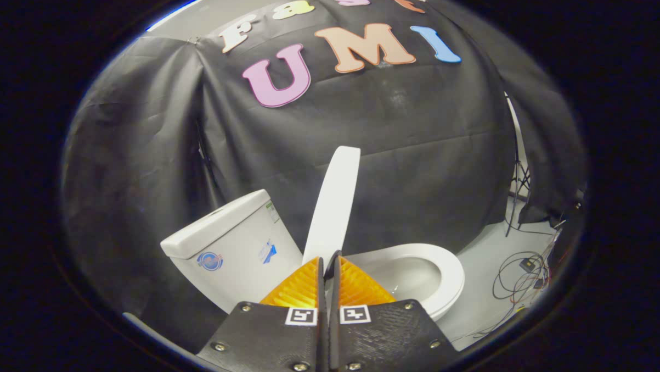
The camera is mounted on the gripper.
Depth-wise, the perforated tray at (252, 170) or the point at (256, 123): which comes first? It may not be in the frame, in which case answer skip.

skip

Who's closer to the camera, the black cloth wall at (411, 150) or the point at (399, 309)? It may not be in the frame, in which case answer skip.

point at (399, 309)

